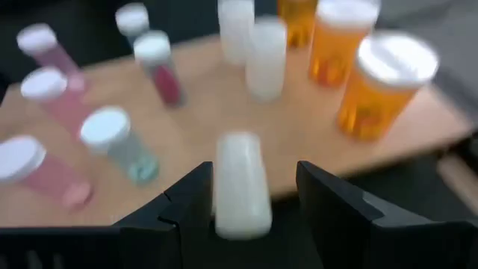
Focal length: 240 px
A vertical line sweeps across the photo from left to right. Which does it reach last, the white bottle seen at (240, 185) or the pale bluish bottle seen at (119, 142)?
The white bottle.
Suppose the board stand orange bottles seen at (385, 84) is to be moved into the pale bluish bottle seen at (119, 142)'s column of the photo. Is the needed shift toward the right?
No.
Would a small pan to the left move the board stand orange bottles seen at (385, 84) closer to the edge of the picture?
Yes.
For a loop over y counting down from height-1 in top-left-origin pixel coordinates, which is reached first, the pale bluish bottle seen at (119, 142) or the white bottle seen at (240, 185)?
The white bottle.
